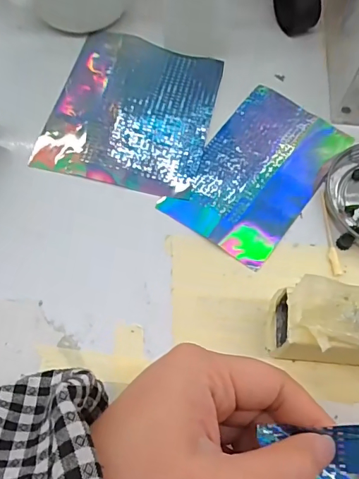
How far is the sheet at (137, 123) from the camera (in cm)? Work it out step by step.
Edges: (55, 102), (206, 141)
Real span ≈ 10.6 cm
Span in pixels = √((206 − 55)² + (141 − 102)²) = 156 px
Focal length ≈ 440 px
Depth = focal length × real span / span in pixels = 440 × 10.6 / 156 = 29.9 cm
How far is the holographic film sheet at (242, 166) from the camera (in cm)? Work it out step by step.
Edges: (301, 107), (204, 238)
Real span ≈ 10.5 cm
Span in pixels = √((301 − 204)² + (238 − 107)²) = 163 px
Depth = focal length × real span / span in pixels = 440 × 10.5 / 163 = 28.3 cm
